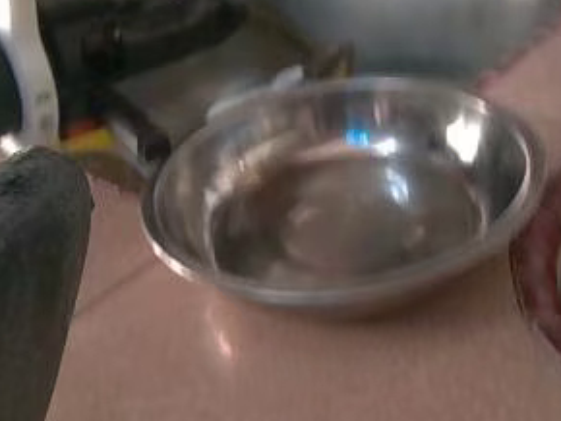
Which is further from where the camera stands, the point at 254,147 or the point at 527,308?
the point at 254,147

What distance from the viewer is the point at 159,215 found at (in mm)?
275

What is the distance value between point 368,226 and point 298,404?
0.288 ft

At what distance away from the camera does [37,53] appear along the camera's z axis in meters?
0.26

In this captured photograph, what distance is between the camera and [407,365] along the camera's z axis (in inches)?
9.43

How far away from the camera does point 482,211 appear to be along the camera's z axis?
0.27 meters

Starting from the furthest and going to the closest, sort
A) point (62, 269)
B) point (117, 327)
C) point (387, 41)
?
point (387, 41), point (117, 327), point (62, 269)

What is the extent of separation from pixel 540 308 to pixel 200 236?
0.398ft

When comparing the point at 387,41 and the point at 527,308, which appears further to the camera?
the point at 387,41

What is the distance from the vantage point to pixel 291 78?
0.62m

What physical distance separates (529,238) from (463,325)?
0.173ft

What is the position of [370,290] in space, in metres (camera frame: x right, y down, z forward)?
(0.026, 0.023, 0.226)

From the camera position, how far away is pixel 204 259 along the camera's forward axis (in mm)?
283

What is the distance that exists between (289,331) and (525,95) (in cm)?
18.2

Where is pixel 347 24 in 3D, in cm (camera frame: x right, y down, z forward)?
(5.7, -15.8, 65.0)

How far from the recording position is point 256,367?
25.1cm

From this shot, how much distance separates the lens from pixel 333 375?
242mm

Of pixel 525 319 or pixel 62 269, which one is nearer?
pixel 62 269

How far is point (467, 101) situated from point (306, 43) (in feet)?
1.35

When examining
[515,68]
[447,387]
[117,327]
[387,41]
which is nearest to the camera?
[447,387]

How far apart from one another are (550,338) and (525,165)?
0.193 ft

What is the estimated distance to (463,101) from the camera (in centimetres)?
30.1

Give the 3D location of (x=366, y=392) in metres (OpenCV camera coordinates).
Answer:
(0.025, 0.053, 0.234)
